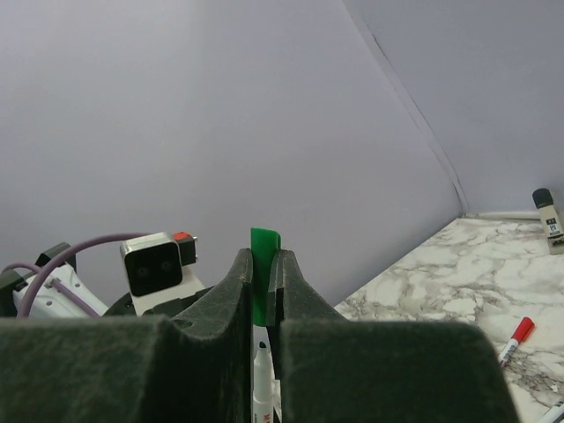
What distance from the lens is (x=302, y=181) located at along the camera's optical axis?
800 mm

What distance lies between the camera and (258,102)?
30.31 inches

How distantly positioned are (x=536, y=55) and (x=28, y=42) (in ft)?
2.95

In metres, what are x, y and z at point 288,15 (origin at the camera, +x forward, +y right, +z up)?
(0.784, 0.011, 0.450)

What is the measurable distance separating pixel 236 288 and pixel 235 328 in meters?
0.03

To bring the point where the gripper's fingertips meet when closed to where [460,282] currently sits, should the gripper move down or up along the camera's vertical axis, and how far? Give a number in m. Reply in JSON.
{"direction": "down", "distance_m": 0.107}

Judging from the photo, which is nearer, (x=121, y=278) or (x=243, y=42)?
(x=121, y=278)

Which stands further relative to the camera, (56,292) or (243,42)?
(243,42)

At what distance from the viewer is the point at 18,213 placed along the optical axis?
665mm

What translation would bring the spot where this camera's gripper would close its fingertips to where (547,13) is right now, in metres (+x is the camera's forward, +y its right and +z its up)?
(0.343, 0.385, 0.304)

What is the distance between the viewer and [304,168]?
2.624ft

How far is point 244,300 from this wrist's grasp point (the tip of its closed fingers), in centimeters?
5.7

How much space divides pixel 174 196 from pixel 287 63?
39.1cm

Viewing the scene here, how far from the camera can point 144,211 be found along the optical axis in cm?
72.1

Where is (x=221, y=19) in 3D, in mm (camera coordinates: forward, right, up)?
(747, -134, 419)

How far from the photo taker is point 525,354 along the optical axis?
0.42m

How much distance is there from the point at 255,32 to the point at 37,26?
42.7 centimetres

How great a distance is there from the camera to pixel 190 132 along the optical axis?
73.5cm

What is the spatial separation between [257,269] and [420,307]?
0.57m

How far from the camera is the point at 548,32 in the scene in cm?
50.5

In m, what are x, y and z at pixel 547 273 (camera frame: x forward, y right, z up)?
(0.526, 0.405, -0.093)

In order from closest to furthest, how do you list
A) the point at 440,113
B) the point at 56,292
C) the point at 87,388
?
the point at 87,388 < the point at 56,292 < the point at 440,113

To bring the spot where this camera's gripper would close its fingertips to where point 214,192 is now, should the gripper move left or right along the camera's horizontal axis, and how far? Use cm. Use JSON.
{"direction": "left", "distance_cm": 14.3}

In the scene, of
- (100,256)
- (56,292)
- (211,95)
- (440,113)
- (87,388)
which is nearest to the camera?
(87,388)

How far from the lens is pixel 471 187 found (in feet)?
2.73

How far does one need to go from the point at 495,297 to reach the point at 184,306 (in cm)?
49.6

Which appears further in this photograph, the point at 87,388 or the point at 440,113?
the point at 440,113
